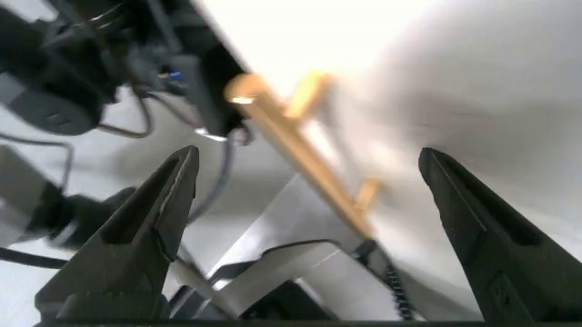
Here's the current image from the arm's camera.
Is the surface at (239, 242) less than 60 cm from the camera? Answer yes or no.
no
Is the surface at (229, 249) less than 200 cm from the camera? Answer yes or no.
yes
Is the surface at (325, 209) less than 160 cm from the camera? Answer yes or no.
yes
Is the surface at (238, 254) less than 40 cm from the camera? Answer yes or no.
no
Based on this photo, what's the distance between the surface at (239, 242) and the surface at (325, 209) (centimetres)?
30.5 cm
